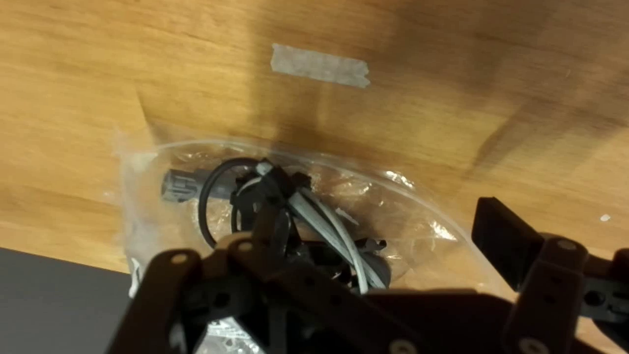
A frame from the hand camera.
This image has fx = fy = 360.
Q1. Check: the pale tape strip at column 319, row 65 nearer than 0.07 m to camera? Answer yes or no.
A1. no

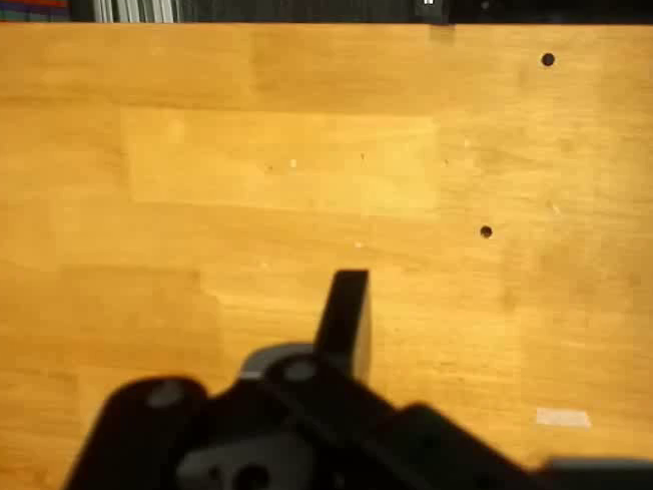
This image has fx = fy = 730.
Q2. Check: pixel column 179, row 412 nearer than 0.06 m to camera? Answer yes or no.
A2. no

